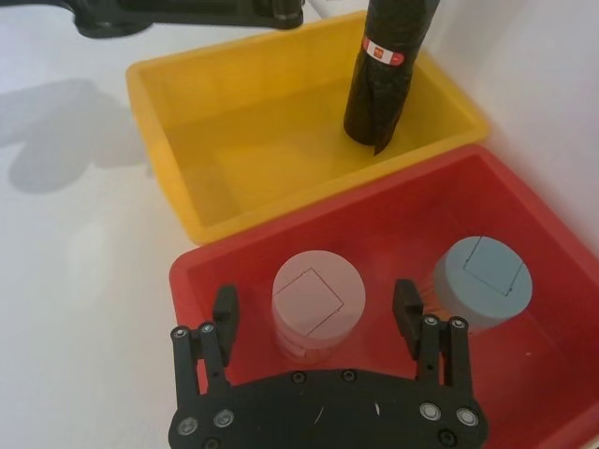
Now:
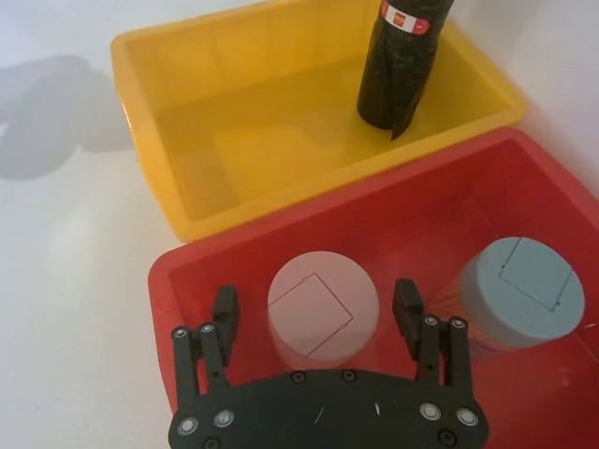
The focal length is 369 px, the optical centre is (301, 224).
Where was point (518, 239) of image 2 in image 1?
[480, 238]
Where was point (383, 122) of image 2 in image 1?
[367, 139]
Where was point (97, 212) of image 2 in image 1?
[111, 222]
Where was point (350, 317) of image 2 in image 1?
[341, 303]
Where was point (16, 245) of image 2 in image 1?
[37, 252]
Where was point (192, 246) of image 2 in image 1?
[206, 248]
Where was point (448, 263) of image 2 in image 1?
[426, 262]
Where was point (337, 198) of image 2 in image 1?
[328, 206]
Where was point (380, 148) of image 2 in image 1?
[365, 161]
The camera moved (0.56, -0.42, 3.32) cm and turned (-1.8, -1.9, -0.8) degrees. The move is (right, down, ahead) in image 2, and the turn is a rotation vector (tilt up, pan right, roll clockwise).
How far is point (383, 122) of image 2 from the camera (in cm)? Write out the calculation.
Same point in image 1: (367, 139)
Lens distortion: small
With the camera's turn undone = (367, 139) rotated by (1.8, 1.9, 0.8) degrees = (382, 127)
Parallax in y = 127 - 122 = 5 px, too small to triangulate
Depth: about 29.7 cm
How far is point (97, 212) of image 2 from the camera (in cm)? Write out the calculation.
Same point in image 1: (111, 222)
Lens distortion: small
With the camera's turn undone = (111, 222) rotated by (1.8, 1.9, 0.8) degrees = (126, 208)
Parallax in x = 126 - 97 = 29 px
Pixels from centre = 126 - 301 = -175 px
Depth = (focal length * move right - pixels from centre * move ahead) / parallax = (369 * 0.56 - (-175) * 3.32) / 29 = (206.64 - (-581)) / 29 = 787.64 / 29 = 27.2 cm
